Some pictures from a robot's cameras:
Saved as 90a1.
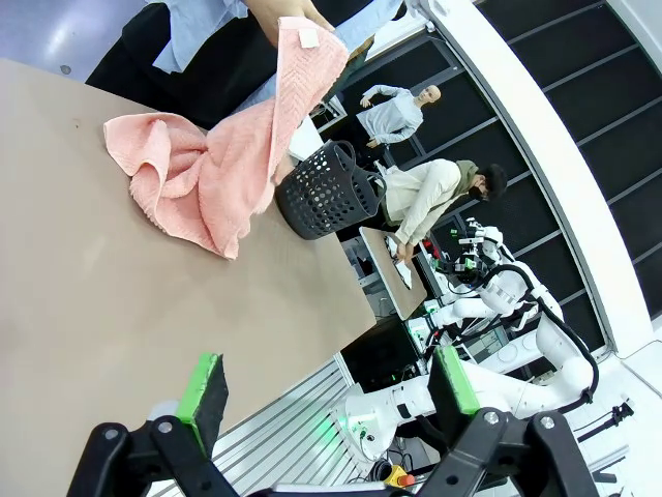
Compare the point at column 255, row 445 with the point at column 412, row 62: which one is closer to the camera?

the point at column 255, row 445

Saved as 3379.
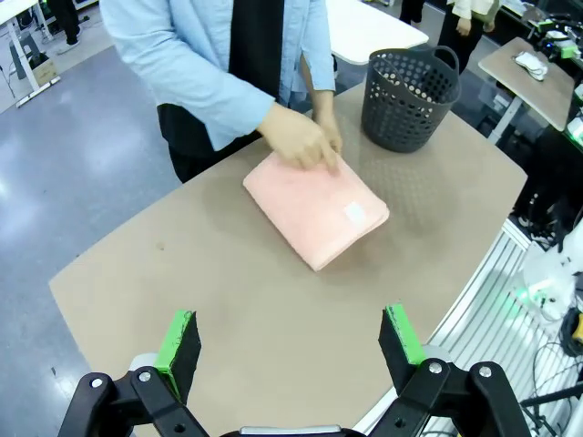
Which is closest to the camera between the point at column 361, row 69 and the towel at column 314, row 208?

the towel at column 314, row 208

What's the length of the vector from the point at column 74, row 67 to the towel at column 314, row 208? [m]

about 3.08 m

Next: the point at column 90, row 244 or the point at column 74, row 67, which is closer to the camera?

the point at column 90, row 244

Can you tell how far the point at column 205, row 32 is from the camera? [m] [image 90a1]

about 0.59 m

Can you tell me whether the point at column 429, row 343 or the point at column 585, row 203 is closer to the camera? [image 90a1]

the point at column 429, row 343

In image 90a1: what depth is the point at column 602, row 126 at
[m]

about 3.74 m

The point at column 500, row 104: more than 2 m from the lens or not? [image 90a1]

yep

